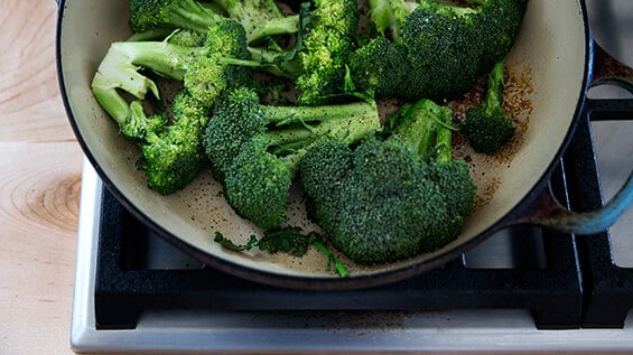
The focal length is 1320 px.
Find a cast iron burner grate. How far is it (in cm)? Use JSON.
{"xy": [403, 296], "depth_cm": 77.2}
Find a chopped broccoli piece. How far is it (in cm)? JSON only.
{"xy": [272, 148], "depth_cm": 79.8}
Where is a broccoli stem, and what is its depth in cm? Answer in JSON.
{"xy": [316, 124], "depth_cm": 81.0}
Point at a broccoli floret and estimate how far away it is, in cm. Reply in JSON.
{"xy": [438, 33], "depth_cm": 80.3}
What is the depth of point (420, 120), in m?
0.81
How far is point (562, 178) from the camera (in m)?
0.80
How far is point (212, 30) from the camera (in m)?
0.80
